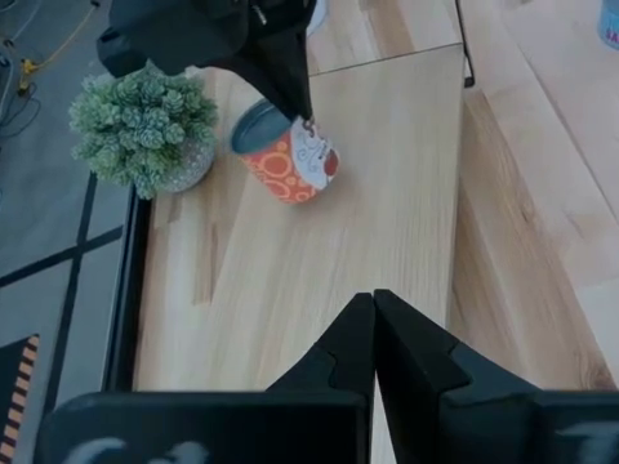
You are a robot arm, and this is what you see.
**After rotating the picture a whole turn, is the small can at [292, 157] on the right or left of the small green plant at [145, 123]?**
right

**With x increasing rightward in the image, would sorting the list [the small can at [292, 157], the small green plant at [145, 123]] by descending x leave it unchanged?**
yes

